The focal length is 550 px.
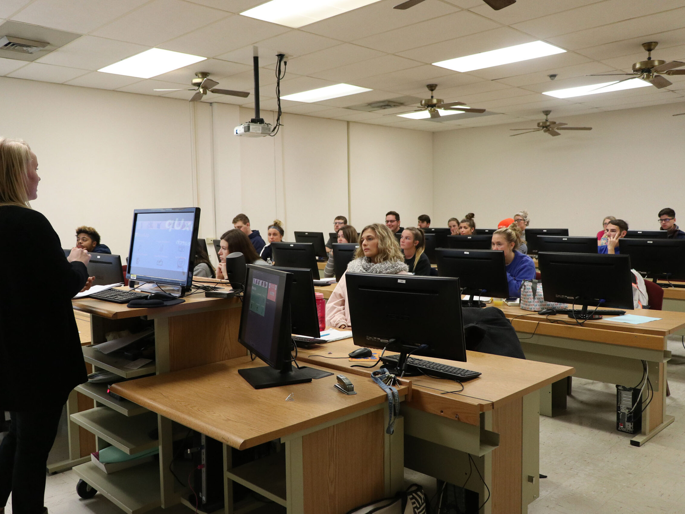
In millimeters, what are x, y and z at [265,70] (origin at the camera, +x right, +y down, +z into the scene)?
(-865, -2092, 6124)

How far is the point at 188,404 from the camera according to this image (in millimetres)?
1953

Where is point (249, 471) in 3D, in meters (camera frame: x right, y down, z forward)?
(-0.37, 0.85, 2.15)

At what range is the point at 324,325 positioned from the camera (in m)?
3.09

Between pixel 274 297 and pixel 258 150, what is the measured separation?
272 inches

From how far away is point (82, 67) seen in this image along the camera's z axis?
5.80m

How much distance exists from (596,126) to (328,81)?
557cm

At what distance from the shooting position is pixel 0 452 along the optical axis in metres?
2.18

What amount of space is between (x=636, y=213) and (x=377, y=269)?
746 cm

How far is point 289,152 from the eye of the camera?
9.16 metres

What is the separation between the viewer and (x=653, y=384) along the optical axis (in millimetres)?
3359

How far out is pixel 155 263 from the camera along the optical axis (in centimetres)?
252

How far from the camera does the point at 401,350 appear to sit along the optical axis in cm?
227

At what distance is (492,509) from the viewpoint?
224 centimetres

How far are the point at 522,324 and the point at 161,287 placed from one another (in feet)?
7.93

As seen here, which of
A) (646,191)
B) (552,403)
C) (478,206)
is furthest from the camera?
(478,206)

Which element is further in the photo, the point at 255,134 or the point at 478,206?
the point at 478,206

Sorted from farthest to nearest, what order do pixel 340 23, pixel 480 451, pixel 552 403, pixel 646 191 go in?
pixel 646 191
pixel 340 23
pixel 552 403
pixel 480 451

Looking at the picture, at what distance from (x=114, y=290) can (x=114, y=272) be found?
92cm

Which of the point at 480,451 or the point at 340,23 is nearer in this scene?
the point at 480,451

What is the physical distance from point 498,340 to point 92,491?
2179 millimetres

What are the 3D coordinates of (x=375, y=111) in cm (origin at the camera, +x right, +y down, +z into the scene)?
(55, -240, 906)
